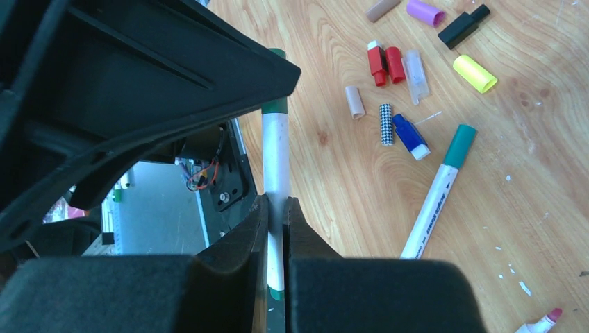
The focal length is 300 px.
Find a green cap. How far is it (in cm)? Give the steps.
Pixel: (455, 157)
Opposite edges: (451, 165), (468, 126)
Span in the image = sqrt((468 - 451)^2 + (165 - 126)^2) = 43 px
Real span ≈ 3.0 cm
Depth = focal length * real span / span in the image = 300 * 3.0 / 43 = 20.9 cm
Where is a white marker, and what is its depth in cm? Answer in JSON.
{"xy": [465, 134], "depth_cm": 21.1}
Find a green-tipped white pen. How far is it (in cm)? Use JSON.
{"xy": [275, 117], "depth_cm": 14.0}
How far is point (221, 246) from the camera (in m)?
0.085
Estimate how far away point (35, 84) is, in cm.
8.6
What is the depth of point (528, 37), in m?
0.198
